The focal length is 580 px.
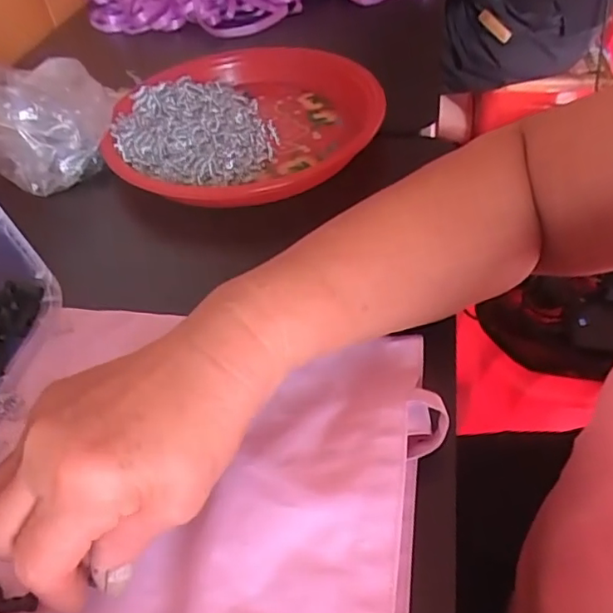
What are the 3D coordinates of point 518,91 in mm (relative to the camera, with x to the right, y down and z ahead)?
(430, -435, 1178)

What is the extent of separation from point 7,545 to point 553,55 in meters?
1.23

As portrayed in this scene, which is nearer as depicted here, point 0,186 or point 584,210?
point 584,210

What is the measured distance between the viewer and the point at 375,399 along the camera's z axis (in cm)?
30.0

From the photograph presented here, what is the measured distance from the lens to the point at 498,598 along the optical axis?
0.38 metres

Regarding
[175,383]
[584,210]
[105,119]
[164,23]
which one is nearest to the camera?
[175,383]

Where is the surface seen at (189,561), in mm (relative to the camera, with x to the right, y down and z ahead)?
(-50, 109, 247)

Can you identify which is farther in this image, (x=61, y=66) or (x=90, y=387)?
(x=61, y=66)

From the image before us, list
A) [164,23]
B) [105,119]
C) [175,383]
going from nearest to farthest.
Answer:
1. [175,383]
2. [105,119]
3. [164,23]

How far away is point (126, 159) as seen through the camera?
1.546 ft

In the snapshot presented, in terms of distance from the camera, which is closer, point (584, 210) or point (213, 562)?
point (213, 562)

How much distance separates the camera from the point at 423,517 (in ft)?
0.89

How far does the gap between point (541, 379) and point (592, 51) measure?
0.82 m

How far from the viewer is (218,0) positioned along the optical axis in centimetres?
72.3

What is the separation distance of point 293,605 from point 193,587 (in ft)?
0.14

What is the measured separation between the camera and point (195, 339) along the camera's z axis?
243mm

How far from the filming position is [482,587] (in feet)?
1.27

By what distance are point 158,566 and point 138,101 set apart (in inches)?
16.36

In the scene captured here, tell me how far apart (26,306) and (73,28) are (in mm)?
526

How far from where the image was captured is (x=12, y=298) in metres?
0.36

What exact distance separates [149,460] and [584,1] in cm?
118.3

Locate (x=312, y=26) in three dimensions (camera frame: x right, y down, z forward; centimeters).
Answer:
(0.8, -37.5, 77.7)

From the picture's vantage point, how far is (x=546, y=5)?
1054 mm
